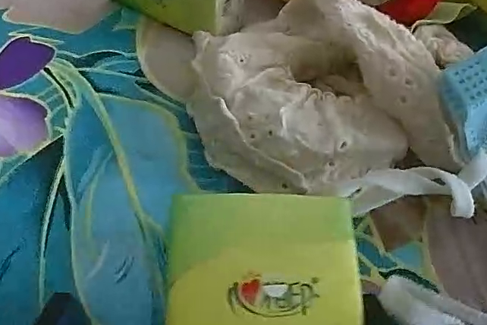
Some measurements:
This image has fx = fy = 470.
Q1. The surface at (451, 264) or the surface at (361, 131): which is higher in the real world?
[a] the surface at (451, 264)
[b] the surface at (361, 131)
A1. b

